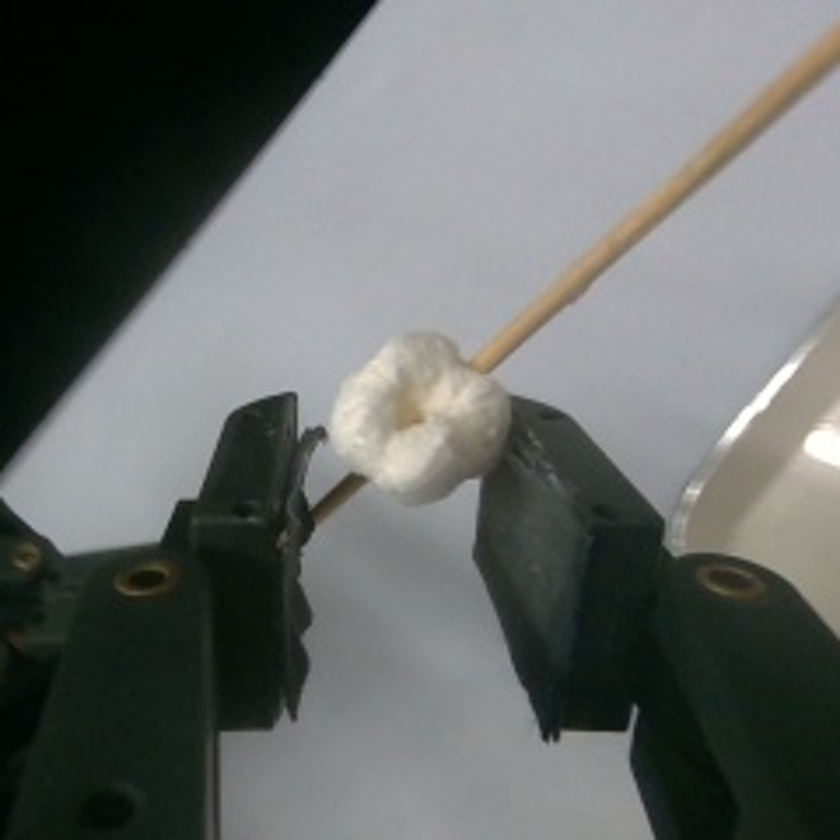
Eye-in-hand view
For a two-finger grasp, how wide is the white marshmallow at column 418, row 425?
a: 6.7 cm
b: 3.4 cm
c: 1.7 cm
c

What's the camera's distance to the white marshmallow at column 418, row 425?
a: 14.3 cm
b: 8.6 cm
b

